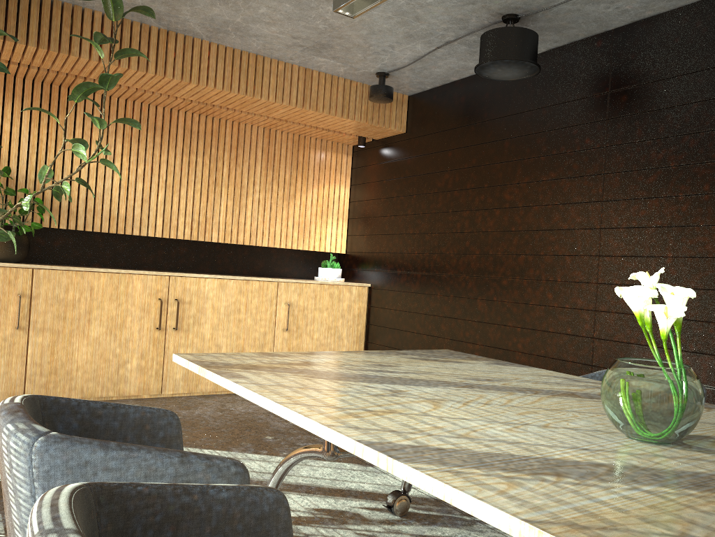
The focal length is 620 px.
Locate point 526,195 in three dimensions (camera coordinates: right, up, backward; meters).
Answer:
(1.54, 0.67, -5.64)

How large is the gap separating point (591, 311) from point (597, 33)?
7.51 feet

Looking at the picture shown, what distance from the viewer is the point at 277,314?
6958 millimetres

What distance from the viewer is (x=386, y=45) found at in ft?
18.7

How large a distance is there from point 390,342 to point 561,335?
2416 millimetres

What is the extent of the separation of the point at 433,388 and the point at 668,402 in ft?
3.25

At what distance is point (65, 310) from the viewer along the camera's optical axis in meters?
5.75

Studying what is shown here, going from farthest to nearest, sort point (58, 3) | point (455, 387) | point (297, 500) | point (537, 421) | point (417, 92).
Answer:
point (417, 92), point (58, 3), point (297, 500), point (455, 387), point (537, 421)

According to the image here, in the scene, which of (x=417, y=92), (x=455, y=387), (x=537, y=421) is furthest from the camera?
(x=417, y=92)

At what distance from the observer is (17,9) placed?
17.1ft

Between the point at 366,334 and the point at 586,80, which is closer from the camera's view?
the point at 586,80

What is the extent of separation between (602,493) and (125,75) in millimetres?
5557

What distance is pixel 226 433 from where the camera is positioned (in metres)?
5.10

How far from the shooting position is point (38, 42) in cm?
518

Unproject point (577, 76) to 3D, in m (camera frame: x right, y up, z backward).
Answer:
(1.87, 1.62, -5.25)

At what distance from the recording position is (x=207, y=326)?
6514mm

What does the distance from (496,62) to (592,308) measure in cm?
208

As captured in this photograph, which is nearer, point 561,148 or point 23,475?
point 23,475

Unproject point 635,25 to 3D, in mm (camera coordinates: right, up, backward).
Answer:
(2163, 1891, -4826)

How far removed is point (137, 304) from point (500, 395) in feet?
14.8

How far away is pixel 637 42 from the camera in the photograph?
4804mm

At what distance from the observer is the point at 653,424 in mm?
1813

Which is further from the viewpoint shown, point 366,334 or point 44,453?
point 366,334
